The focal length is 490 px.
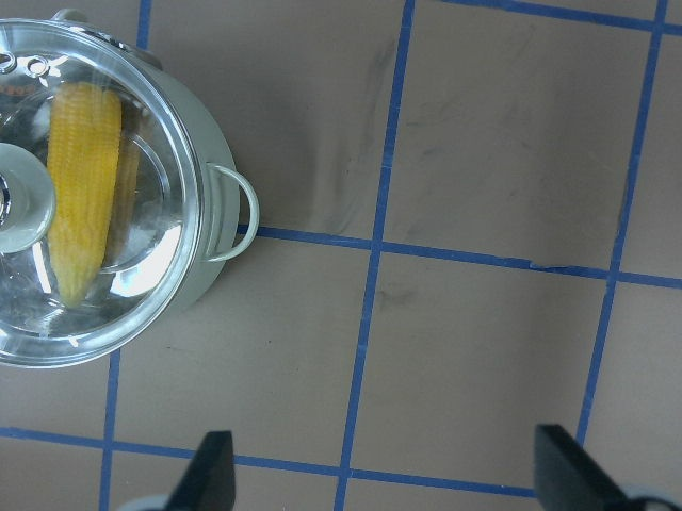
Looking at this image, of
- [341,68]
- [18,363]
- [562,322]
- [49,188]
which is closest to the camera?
[49,188]

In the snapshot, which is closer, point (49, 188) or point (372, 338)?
point (49, 188)

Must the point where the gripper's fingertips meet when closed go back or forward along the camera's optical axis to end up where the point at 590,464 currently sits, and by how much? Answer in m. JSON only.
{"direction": "back", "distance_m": 0.040}

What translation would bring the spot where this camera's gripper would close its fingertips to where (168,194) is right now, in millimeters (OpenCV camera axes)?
(-144, -103, 207)

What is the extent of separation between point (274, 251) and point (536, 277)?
259 mm

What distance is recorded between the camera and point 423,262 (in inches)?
19.00

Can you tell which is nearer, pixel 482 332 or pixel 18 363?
pixel 18 363

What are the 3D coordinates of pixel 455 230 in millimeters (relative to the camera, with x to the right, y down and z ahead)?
(105, -21, 479)

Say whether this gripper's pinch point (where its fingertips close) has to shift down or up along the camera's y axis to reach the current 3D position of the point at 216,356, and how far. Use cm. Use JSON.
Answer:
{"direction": "down", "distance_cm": 4.4}

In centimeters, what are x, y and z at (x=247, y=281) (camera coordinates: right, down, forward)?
(-9.8, 2.9, 48.3)

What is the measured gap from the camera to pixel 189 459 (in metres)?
0.505

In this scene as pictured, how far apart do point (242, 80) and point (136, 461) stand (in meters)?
0.397

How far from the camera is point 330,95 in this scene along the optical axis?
463 mm

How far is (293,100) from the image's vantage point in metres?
0.463

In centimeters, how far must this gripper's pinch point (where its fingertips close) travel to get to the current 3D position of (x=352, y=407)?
35.3

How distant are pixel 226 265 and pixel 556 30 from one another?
384mm

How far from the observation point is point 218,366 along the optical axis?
1.619ft

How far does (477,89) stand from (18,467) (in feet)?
1.963

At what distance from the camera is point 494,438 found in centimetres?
50.4

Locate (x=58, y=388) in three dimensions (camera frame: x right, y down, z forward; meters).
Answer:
(-0.292, 0.137, 0.495)

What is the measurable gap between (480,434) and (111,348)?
36.1 cm

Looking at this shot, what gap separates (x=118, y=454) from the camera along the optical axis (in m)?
0.504

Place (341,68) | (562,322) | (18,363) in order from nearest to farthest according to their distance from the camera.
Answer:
(18,363)
(341,68)
(562,322)

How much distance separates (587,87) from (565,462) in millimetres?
434

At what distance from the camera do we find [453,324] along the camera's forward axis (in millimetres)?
490

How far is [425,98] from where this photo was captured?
46.4cm

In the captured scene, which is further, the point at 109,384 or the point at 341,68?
the point at 109,384
